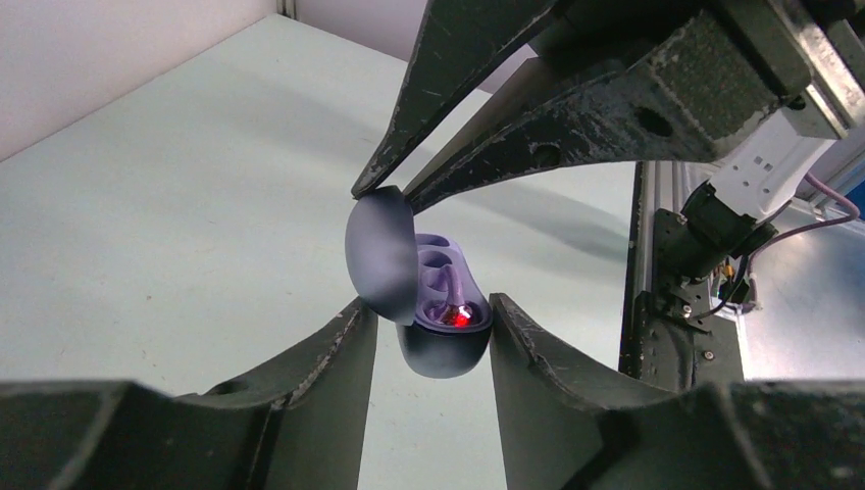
side offset from the gripper to the lavender charging case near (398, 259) (centimetres) = left 0.9
